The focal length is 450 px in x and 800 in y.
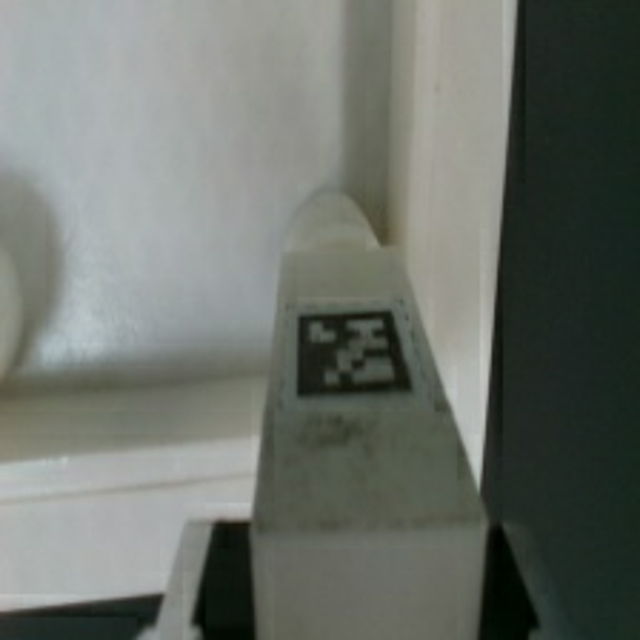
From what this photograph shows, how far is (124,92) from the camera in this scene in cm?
13.5

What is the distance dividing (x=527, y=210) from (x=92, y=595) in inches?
6.12

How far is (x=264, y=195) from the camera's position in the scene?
0.145 meters

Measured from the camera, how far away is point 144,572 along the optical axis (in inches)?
5.28

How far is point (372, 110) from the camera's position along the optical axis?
5.65 inches

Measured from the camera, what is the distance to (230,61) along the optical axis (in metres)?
0.136

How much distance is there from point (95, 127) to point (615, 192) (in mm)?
173

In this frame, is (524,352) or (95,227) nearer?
(95,227)

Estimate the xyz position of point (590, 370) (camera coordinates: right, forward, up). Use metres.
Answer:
(0.100, 0.172, -0.012)

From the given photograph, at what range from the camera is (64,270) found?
143mm

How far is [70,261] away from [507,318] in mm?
148

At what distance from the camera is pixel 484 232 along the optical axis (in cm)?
12.7

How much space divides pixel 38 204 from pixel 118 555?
65mm

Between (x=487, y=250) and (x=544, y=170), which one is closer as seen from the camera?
(x=487, y=250)

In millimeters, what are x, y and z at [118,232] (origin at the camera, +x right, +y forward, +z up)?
(-65, 143, 15)

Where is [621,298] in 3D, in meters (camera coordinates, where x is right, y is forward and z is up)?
(0.110, 0.167, 0.003)

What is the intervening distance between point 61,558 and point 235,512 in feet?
0.165

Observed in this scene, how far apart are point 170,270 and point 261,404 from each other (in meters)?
0.039

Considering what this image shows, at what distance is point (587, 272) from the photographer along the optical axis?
0.538 ft

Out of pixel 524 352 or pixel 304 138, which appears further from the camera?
pixel 524 352

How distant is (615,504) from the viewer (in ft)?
0.607
